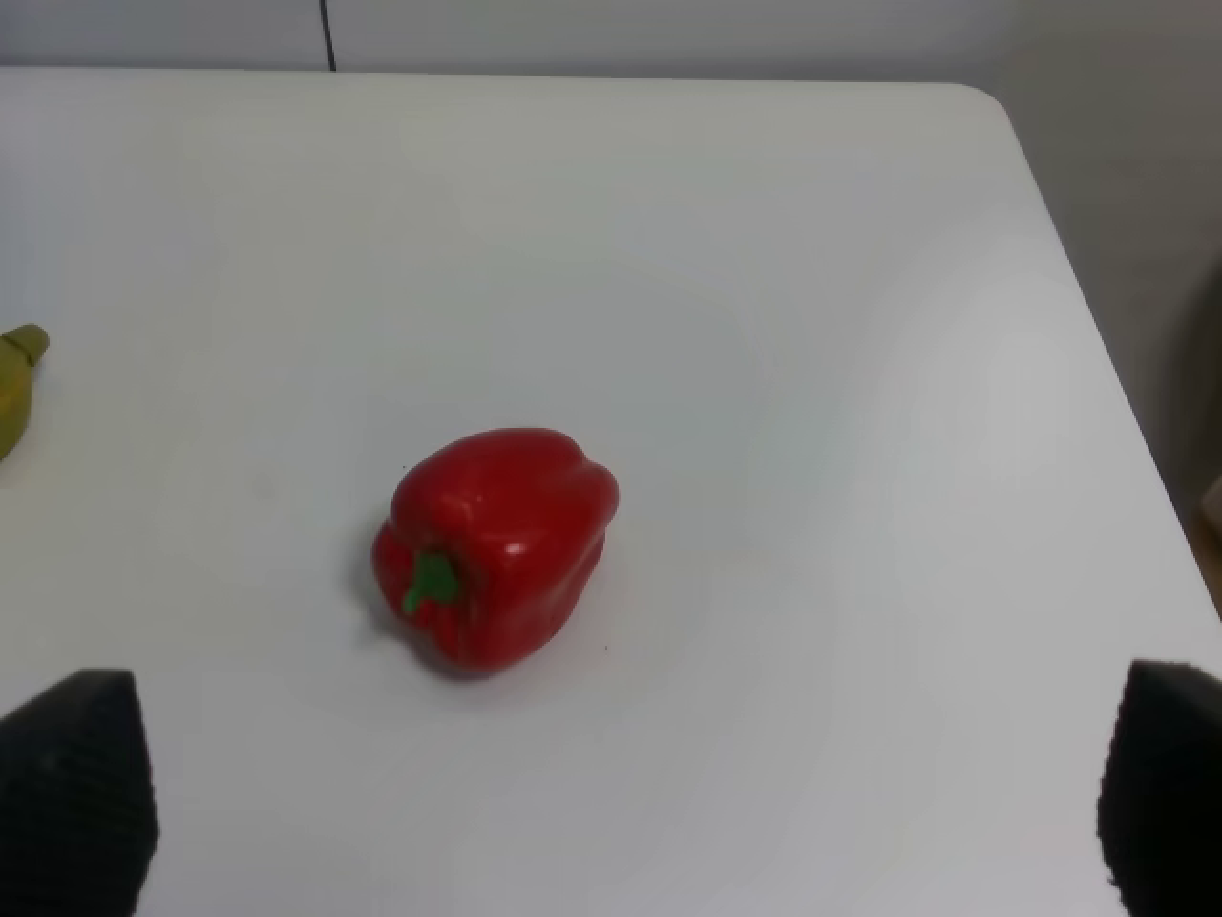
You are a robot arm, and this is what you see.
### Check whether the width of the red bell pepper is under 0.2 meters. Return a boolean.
true

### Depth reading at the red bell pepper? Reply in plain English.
The camera is separated from the red bell pepper by 0.371 meters.

